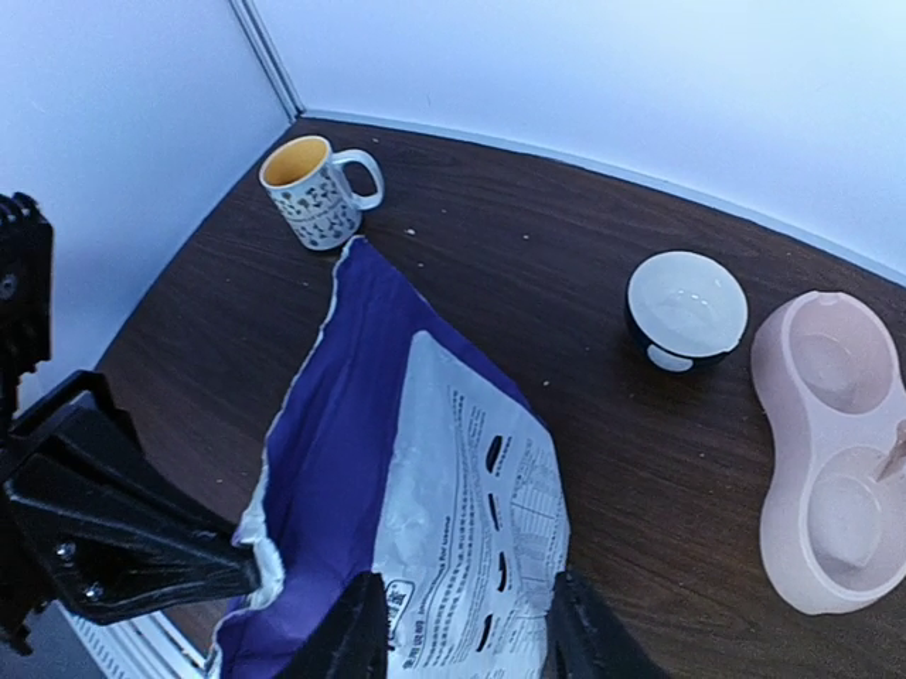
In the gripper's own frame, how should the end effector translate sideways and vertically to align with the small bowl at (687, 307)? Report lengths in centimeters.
Shift 21.5 centimeters to the right and 5.9 centimeters down.
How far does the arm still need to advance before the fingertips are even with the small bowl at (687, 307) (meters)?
Around 0.340 meters forward.
